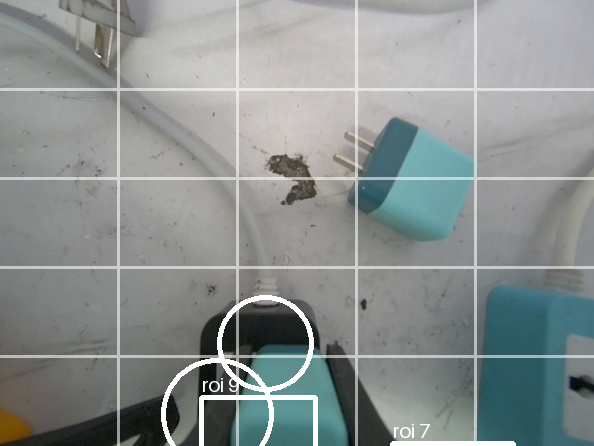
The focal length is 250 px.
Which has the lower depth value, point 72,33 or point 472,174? point 472,174
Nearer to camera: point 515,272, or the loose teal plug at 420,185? loose teal plug at 420,185
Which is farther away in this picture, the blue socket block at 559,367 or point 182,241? point 182,241
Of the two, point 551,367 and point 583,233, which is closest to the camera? point 551,367
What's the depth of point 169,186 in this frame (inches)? 5.5
